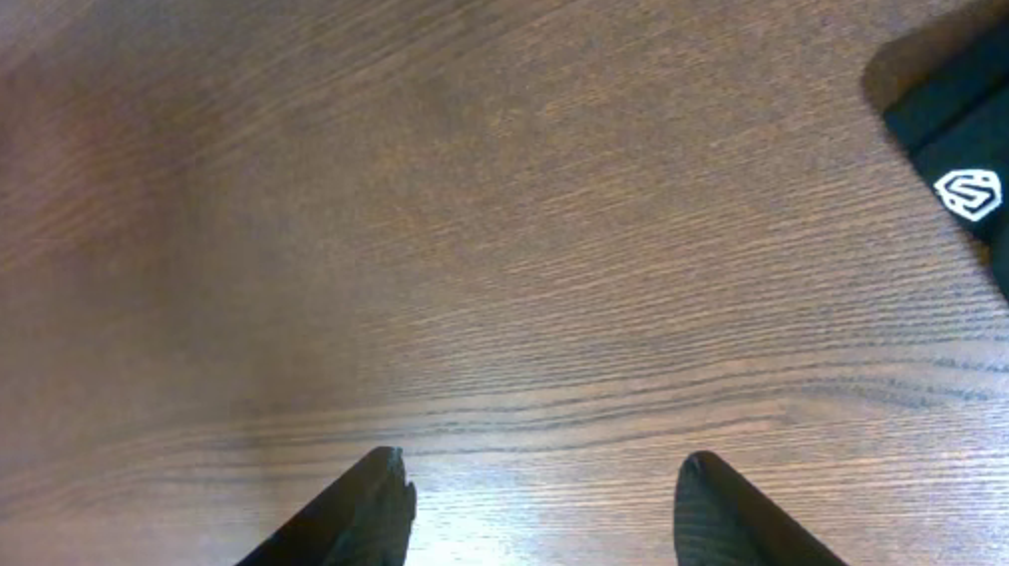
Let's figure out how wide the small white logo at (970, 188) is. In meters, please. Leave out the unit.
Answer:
0.016
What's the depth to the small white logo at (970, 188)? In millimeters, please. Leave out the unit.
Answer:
188
